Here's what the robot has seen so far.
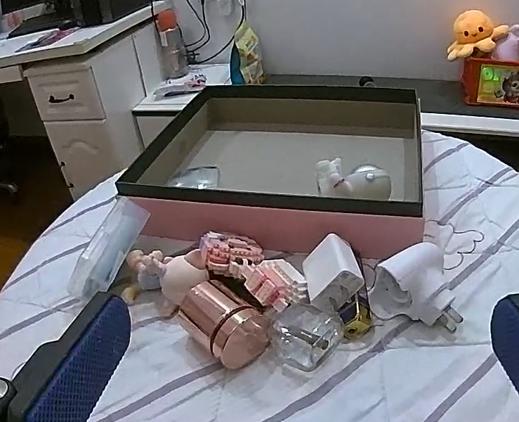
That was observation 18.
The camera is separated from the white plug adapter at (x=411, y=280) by twenty-eight centimetres.
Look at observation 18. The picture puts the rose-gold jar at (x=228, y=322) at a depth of twenty-eight centimetres.
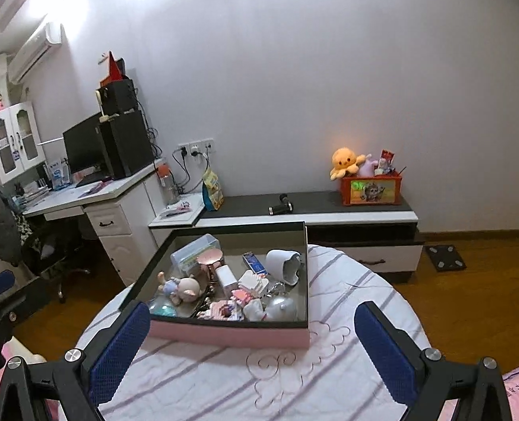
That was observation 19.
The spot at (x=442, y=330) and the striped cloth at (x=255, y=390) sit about one hundred fourteen centimetres from each other.
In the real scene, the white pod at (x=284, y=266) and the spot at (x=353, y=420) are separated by twenty-five centimetres, point to point.
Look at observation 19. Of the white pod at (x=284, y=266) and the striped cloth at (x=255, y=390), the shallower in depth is the striped cloth.
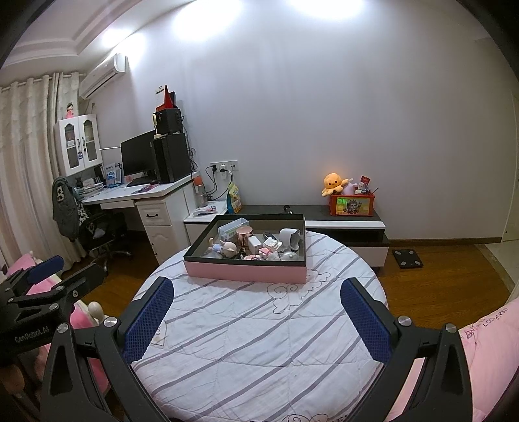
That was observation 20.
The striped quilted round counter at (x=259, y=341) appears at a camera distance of twenty-nine centimetres.
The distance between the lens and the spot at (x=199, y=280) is forty-five centimetres.
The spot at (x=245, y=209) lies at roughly one hundred sixty-one centimetres from the camera.
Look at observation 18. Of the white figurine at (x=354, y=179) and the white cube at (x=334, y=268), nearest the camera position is the white cube.
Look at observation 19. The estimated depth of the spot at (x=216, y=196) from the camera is one hundred forty-five centimetres.
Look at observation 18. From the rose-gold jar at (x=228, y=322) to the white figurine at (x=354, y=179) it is seventeen centimetres.
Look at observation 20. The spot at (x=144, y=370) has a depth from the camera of twenty-three centimetres.
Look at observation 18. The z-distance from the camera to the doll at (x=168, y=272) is thirty-three centimetres.
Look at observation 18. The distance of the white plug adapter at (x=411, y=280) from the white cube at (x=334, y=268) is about six centimetres.
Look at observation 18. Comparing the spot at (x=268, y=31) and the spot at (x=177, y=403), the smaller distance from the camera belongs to the spot at (x=177, y=403).
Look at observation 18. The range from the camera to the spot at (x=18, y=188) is one hundred ninety-five centimetres.
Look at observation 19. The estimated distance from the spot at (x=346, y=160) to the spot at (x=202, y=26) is one hundred thirteen centimetres.
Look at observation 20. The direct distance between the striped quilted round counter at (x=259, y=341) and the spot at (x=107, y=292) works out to one hundred seventy-four centimetres.
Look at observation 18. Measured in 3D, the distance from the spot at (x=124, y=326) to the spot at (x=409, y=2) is one hundred forty-seven centimetres.
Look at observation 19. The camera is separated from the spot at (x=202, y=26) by one hundred eleven centimetres.
